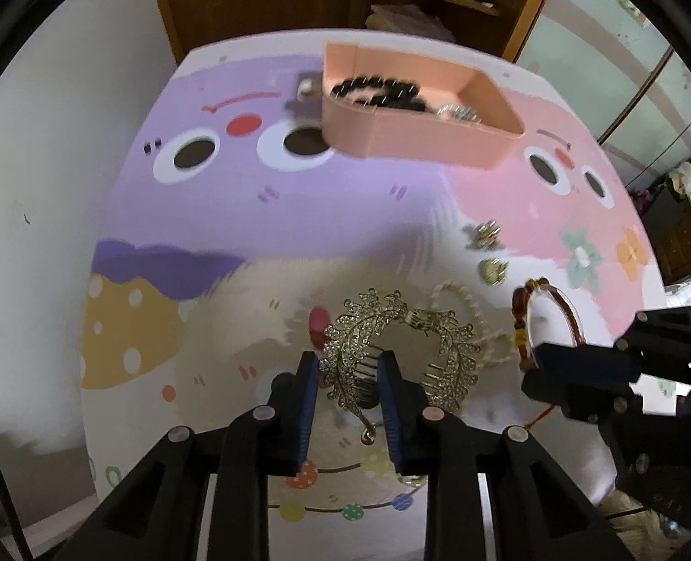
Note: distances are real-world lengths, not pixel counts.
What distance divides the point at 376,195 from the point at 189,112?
22.1 centimetres

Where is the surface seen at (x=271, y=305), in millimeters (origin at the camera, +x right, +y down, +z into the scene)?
(-44, 15, 163)

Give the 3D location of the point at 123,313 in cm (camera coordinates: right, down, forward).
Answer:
(-15.5, 2.2, 15.2)

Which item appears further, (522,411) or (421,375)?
(522,411)

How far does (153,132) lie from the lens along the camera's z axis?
0.700 ft

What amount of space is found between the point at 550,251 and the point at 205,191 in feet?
0.93

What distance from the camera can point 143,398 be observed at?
13.5 cm

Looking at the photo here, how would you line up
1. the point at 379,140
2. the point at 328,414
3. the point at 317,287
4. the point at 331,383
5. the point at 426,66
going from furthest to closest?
the point at 426,66
the point at 379,140
the point at 317,287
the point at 328,414
the point at 331,383

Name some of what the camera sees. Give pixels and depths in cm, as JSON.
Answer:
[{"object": "rhinestone leaf hair comb", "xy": [391, 346], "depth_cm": 12.0}, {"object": "cartoon table mat", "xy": [345, 216], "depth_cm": 18.8}]

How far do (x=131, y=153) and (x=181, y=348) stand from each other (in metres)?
0.21

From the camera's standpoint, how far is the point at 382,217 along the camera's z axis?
19.0 cm

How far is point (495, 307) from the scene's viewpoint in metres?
0.17

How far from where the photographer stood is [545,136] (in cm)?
26.2

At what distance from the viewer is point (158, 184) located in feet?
0.62

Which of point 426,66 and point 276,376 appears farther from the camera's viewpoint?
point 426,66

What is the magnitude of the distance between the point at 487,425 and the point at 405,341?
94 mm

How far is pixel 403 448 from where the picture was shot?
2.64 inches

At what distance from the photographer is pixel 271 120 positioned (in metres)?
0.22
